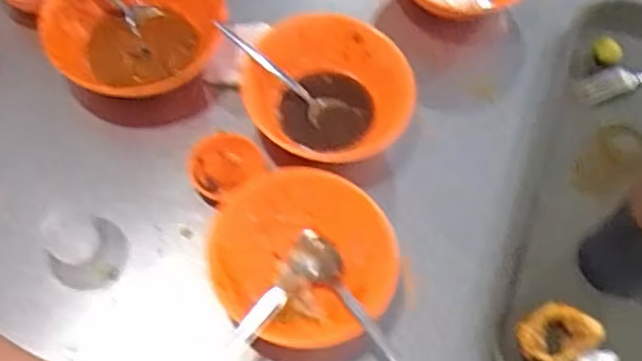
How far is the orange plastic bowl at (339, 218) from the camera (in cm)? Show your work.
Edge pixels: (205, 260), (401, 260)
Physical size ~ 16.9 cm
Size in the image = 401 - 205 = 196 px
Focal length ~ 690 px
Distance = focal length * physical size / size in the image = 690 * 16.9 / 196 = 59.5 cm
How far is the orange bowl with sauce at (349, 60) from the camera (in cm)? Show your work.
Edge pixels: (240, 91), (417, 91)
Physical size ~ 16.9 cm
Size in the image = 417 - 240 = 177 px
Distance = focal length * physical size / size in the image = 690 * 16.9 / 177 = 65.9 cm
